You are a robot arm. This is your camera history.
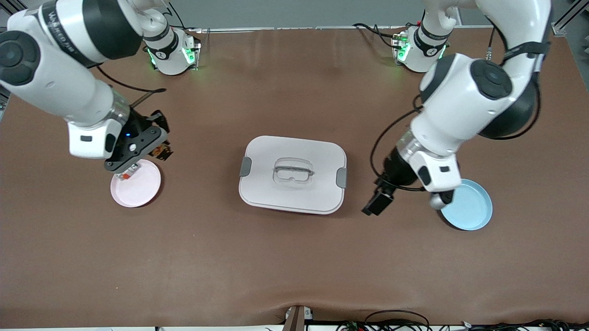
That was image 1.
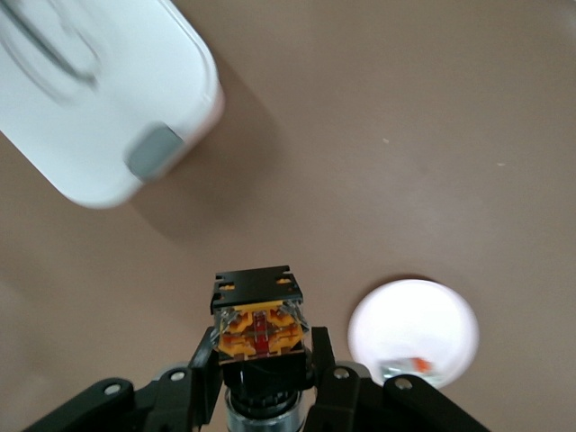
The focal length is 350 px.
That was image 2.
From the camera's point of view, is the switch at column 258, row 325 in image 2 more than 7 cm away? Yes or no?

yes

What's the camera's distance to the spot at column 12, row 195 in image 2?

57.1 cm

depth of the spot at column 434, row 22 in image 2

47.6 cm

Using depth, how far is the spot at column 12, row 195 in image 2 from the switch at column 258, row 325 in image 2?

63.4 cm

